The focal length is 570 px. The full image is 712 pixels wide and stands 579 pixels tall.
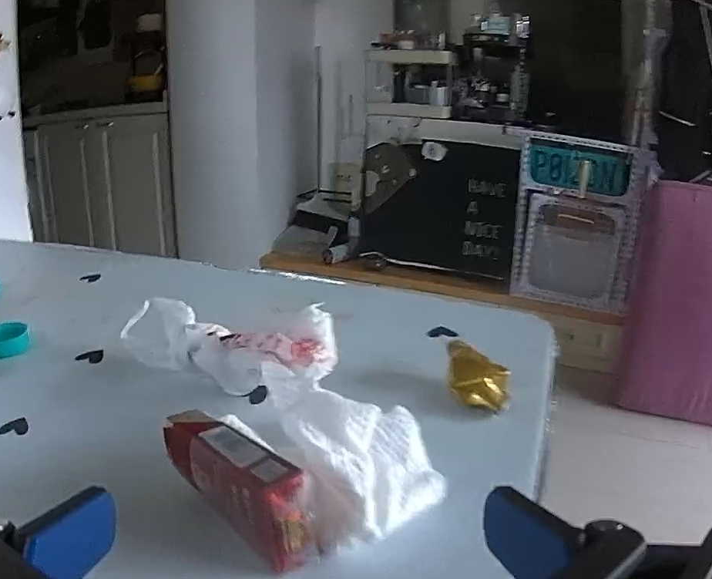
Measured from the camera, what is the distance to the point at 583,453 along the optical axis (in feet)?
5.010

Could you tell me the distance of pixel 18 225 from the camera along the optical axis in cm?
125.7

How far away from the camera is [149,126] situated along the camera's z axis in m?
2.333

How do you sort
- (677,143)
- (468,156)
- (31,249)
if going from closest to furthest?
(31,249) < (677,143) < (468,156)

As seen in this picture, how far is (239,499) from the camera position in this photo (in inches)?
9.64

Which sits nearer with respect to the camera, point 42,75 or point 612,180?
point 612,180

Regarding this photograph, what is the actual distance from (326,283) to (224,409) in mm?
263

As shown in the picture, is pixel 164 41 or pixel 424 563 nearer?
pixel 424 563

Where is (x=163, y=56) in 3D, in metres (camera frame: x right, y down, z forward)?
(-0.799, -1.021, 2.234)

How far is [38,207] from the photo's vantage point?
8.997 feet

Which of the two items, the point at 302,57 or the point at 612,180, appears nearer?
the point at 612,180

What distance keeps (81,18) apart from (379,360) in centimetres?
331.6

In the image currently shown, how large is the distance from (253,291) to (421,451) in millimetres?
331

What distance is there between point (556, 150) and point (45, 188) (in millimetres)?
2451

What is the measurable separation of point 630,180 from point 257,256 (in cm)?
147.3

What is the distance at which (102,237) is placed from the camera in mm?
2635

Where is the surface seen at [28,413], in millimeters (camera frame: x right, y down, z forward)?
(-236, 86, 360)

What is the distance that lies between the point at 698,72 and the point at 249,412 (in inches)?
69.94

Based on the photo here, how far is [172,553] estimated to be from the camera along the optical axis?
0.250 meters

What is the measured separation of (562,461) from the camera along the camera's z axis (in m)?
1.493

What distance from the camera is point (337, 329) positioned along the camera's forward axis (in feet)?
1.668

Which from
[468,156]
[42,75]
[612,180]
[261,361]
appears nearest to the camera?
[261,361]

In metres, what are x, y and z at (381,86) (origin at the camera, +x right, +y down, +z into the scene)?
(0.108, -0.779, 2.111)
